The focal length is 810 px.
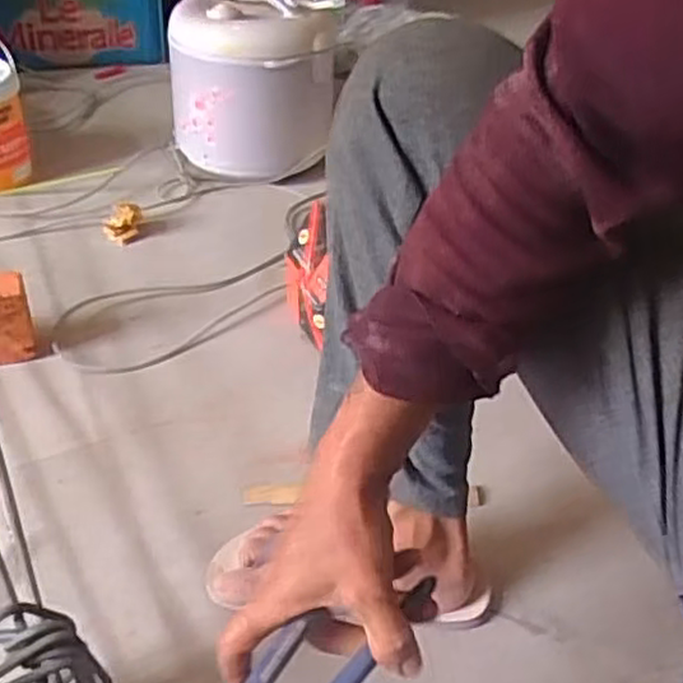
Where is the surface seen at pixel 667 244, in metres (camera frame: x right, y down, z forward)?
(0.161, -0.048, 0.397)

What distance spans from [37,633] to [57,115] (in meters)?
1.096

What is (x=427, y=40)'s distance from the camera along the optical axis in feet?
1.506

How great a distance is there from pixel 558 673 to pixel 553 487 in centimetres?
20.7

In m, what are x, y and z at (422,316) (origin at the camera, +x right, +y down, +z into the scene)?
(0.041, -0.013, 0.410)

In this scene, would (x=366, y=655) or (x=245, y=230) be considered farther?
(x=245, y=230)

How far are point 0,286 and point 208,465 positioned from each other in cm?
30.2

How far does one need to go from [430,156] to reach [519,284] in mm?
111

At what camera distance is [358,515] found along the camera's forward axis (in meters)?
0.434

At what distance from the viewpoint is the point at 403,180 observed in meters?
0.478

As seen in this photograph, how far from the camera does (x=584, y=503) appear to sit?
0.825 m

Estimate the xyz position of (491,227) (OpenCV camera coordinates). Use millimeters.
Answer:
(75, -57, 402)

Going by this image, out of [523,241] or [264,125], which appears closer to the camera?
[523,241]

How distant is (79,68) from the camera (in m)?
1.584

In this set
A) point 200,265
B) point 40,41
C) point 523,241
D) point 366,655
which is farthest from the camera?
point 40,41

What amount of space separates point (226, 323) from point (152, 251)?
0.219m

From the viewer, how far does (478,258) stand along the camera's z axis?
15.87 inches

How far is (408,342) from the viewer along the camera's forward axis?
1.351 ft

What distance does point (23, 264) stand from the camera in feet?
3.671

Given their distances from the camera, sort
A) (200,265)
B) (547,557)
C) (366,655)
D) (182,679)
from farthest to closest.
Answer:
(200,265)
(547,557)
(182,679)
(366,655)

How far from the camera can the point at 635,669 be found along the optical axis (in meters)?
0.689

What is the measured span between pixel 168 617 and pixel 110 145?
93.1 cm

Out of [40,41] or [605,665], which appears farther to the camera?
[40,41]
